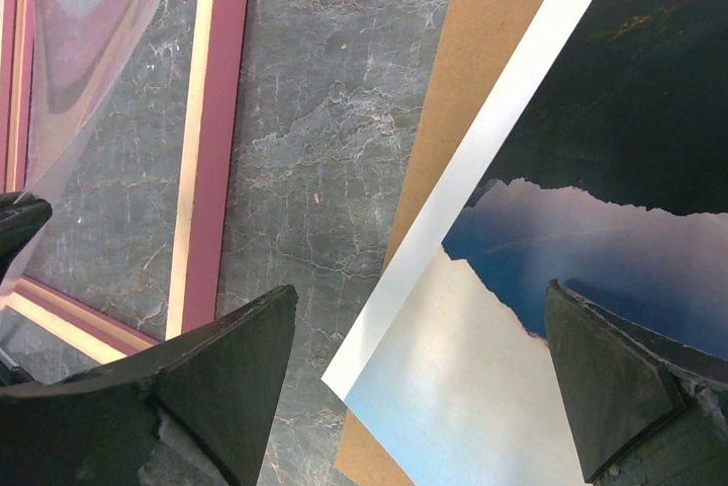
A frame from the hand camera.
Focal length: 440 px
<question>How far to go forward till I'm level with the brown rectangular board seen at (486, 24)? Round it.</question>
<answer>About 9 centimeters along the axis.</answer>
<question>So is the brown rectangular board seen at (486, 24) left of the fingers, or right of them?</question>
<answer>Right, I think.</answer>
